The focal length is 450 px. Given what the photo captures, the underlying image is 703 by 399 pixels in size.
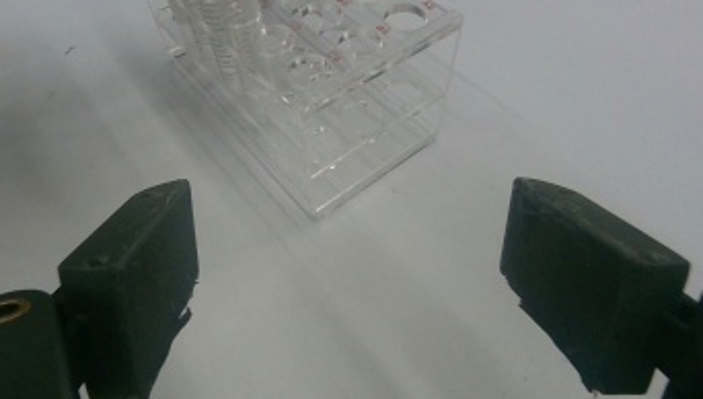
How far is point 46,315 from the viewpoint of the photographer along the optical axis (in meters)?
0.06

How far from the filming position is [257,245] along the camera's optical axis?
0.20m

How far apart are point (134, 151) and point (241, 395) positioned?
0.468 ft

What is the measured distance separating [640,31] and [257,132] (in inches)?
9.32

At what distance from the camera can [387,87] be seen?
24.8 centimetres

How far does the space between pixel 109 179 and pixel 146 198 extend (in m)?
0.16

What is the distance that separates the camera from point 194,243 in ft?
0.32

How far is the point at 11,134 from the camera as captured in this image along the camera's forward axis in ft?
0.79

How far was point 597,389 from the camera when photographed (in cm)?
8.0

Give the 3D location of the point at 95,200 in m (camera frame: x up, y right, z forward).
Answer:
(0.000, -0.129, 0.217)

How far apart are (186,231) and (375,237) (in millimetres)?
123

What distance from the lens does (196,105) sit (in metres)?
0.25

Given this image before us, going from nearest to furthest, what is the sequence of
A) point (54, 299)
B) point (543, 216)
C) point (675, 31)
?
point (54, 299) → point (543, 216) → point (675, 31)

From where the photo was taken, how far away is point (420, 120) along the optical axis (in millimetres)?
244

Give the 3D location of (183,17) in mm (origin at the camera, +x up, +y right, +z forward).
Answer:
(90, -83, 217)

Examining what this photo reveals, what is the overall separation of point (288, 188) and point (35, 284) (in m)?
0.12

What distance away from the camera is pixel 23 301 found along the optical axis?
65mm

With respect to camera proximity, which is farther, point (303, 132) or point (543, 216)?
point (303, 132)

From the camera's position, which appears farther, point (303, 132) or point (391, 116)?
point (391, 116)

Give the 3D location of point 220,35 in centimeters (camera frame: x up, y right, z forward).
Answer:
(6.9, -5.5, 18.6)

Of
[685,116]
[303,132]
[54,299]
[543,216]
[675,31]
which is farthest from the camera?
[675,31]

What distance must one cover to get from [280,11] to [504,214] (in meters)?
0.14

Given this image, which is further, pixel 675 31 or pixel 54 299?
pixel 675 31
